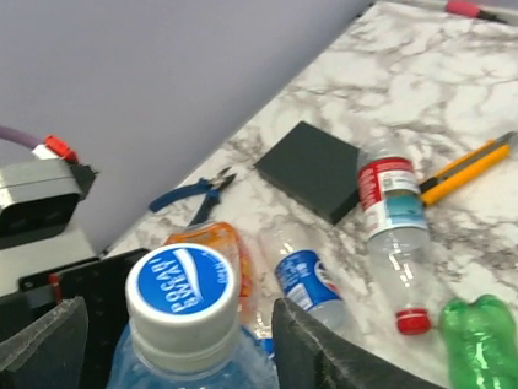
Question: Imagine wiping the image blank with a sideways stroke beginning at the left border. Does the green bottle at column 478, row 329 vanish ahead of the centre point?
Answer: no

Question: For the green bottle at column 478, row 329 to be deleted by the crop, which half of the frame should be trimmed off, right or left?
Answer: right

